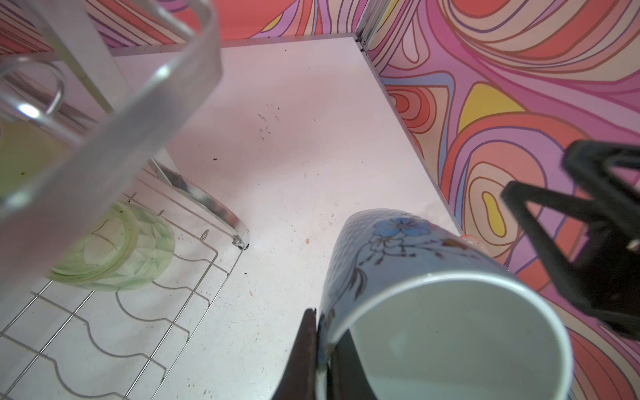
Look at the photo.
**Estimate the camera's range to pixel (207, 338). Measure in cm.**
28.9

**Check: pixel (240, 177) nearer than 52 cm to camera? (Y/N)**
Y

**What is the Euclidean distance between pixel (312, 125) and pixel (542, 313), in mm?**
419

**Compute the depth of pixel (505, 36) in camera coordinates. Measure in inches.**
14.4

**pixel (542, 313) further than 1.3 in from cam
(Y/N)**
Y

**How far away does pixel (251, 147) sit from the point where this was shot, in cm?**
38.7

